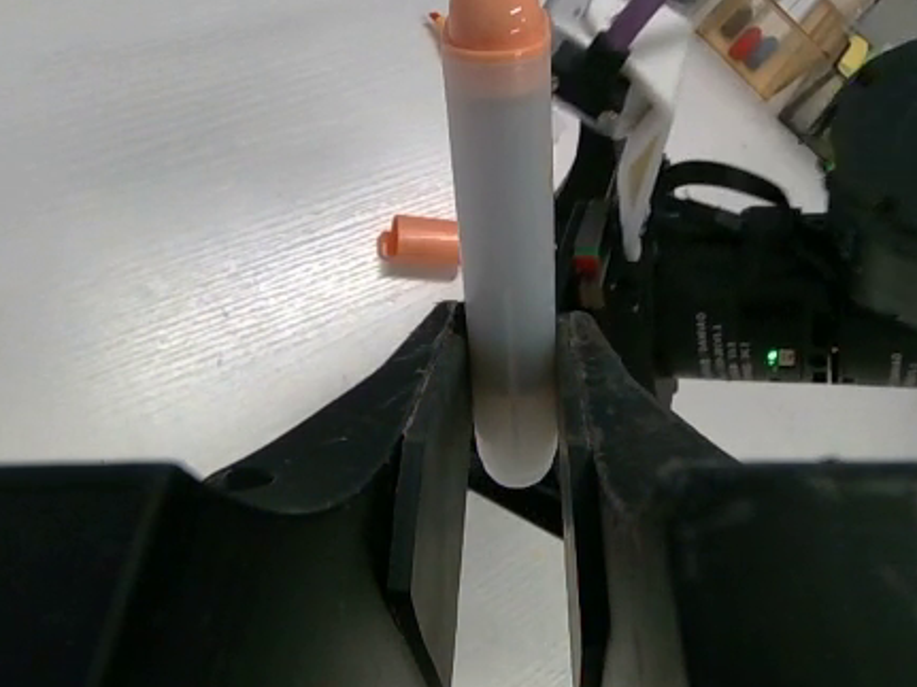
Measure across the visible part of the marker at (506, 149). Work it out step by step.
Physical span ≈ 1.3 cm
Edges: (451, 150), (549, 149)
Span in the image = √((549 − 451)² + (150 − 149)²) = 98 px
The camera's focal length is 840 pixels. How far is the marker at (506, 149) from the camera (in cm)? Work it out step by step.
Depth = focal length × physical span ÷ span in the image = 840 × 1.3 ÷ 98 = 11.1 cm
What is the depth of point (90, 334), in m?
0.34
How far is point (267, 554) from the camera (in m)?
0.04
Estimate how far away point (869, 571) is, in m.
0.03
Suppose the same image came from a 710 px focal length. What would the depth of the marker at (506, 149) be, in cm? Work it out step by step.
Depth = focal length × physical span ÷ span in the image = 710 × 1.3 ÷ 98 = 9.4 cm
